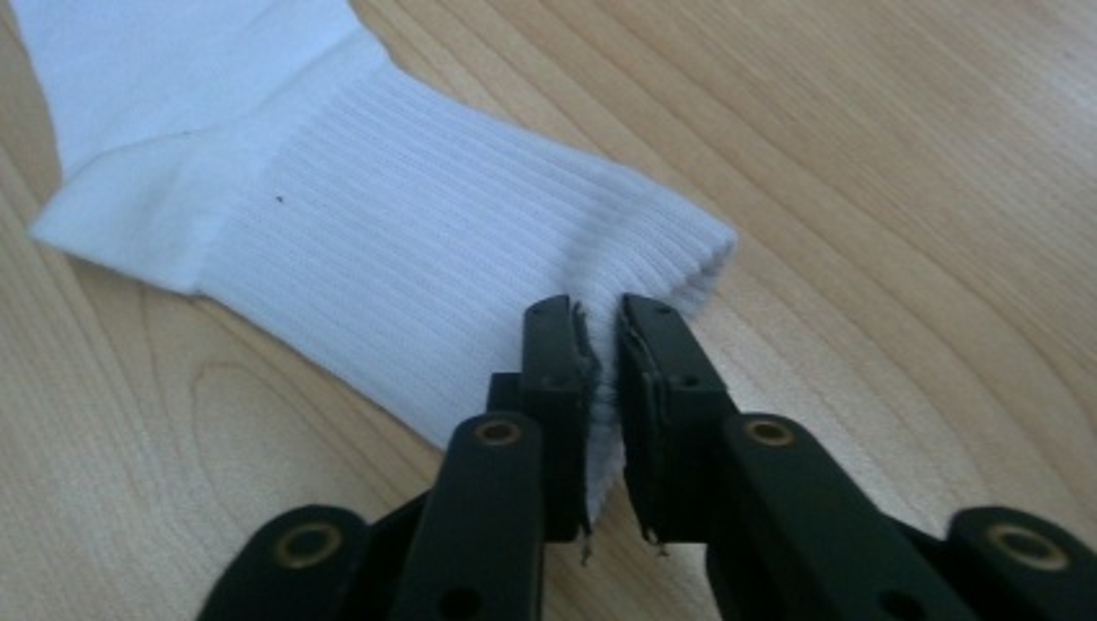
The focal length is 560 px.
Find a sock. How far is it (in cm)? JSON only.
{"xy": [288, 187], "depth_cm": 11.8}
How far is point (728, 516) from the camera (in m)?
0.068
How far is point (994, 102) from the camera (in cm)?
13.6
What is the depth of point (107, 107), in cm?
14.5
